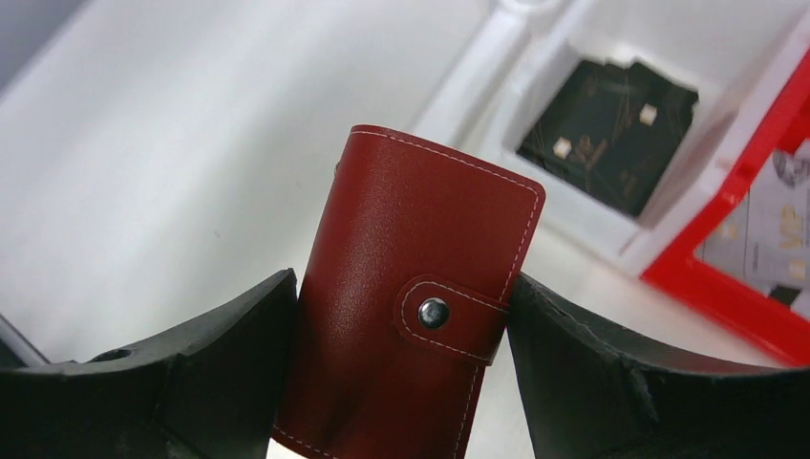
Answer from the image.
> What's the lateral misalignment of the red cover @ column 426, row 229 relative to the jaws? Measure in centimetres. Round it.
right by 1 cm
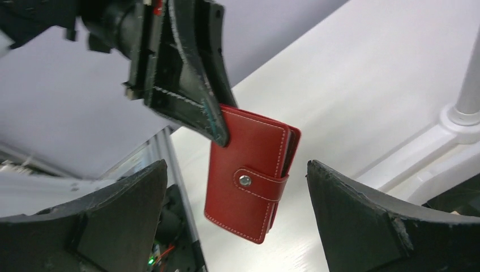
> What's the lateral misalignment of the red cover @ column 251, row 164 relative to the jaws? Measure in centimetres. Round it.
right by 1 cm
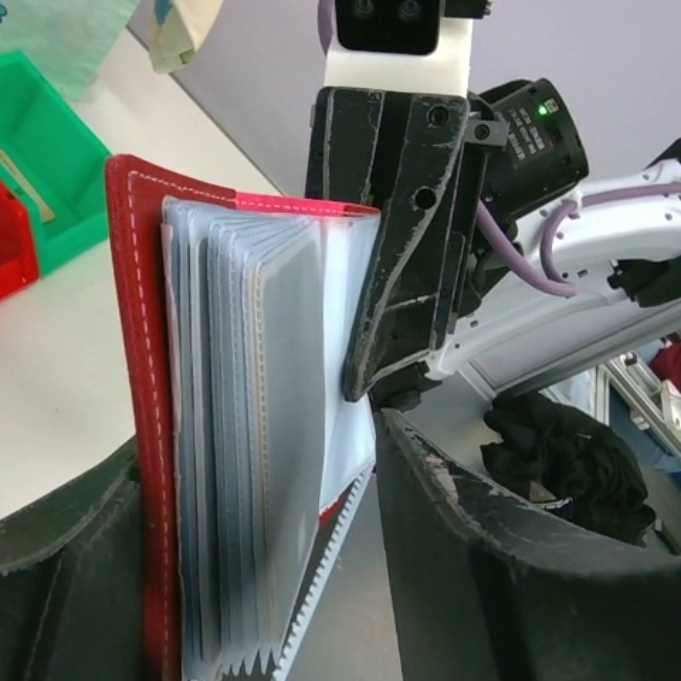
> What's the lateral misalignment of the red cover @ column 141, row 183 relative to the jaws?
Options: right by 2 cm | left by 2 cm
left by 2 cm
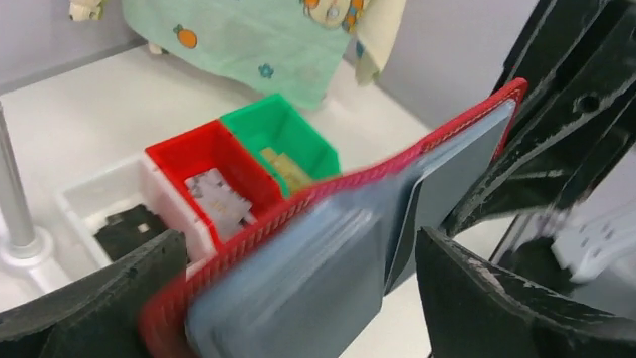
> What's the lateral misalignment of the red cover @ column 161, row 321 relative to the jaws?
Options: left by 3 cm | right by 3 cm
left by 3 cm
